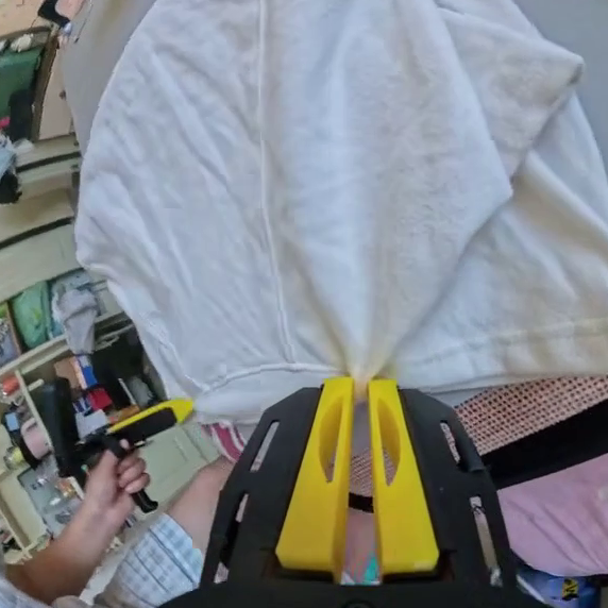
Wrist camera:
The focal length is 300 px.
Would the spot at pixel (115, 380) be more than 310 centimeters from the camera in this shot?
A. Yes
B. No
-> B
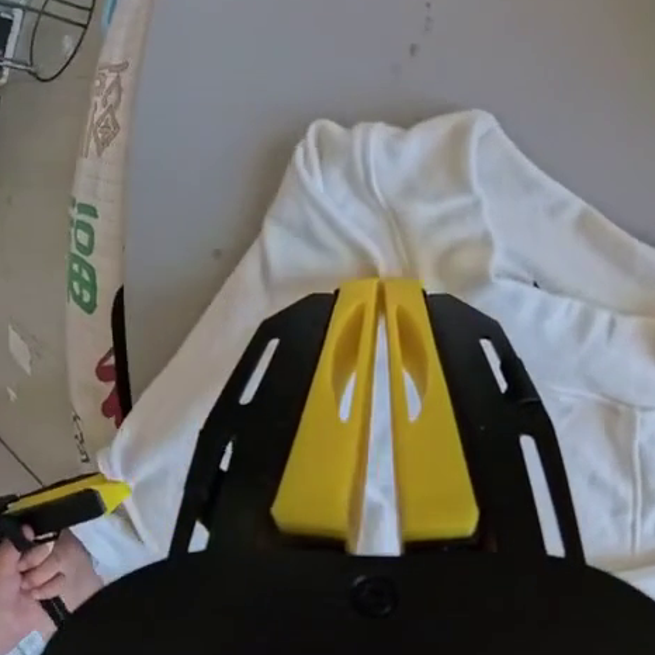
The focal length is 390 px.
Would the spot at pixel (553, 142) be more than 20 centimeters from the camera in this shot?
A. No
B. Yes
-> A
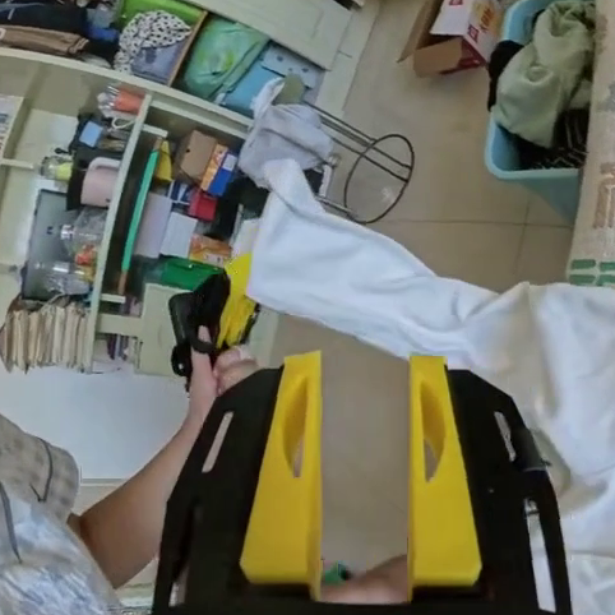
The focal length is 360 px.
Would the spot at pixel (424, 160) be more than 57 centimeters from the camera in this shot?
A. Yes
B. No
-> A
